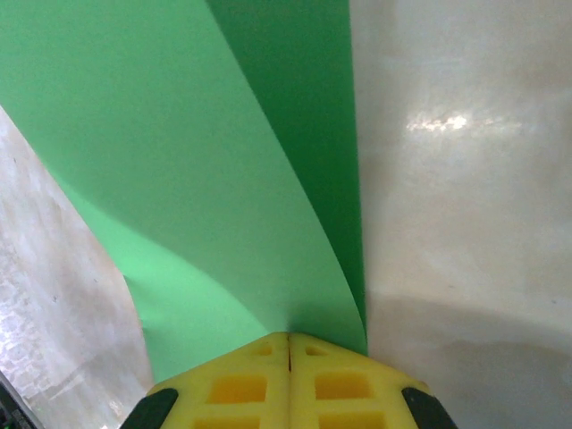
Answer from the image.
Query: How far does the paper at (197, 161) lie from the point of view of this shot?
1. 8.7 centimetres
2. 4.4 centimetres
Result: 1
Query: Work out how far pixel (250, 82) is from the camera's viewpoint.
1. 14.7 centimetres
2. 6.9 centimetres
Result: 2
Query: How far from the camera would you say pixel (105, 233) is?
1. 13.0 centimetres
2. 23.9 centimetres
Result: 1
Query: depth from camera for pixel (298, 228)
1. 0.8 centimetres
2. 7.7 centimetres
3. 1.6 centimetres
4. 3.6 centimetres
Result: 2
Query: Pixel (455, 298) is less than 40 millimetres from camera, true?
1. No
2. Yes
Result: 1
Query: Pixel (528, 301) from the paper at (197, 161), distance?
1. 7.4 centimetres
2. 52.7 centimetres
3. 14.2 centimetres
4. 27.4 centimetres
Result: 1
